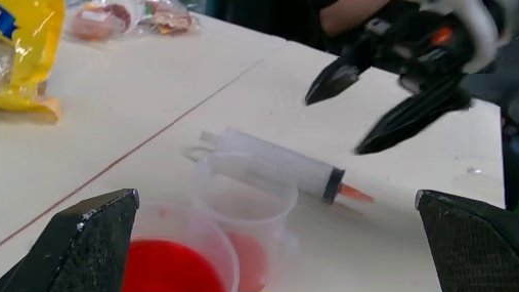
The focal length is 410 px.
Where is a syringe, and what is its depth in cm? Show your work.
Pixel: (317, 179)
Endpoints: (202, 135), (373, 201)
Size in the image = √((373 - 202)² + (201 - 135)²) = 183 px
Physical size ≈ 20.0 cm
Distance = focal length × physical size / size in the image = 410 × 20.0 / 183 = 44.8 cm
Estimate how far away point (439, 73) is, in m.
0.267
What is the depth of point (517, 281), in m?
0.065
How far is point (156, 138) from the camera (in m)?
0.455
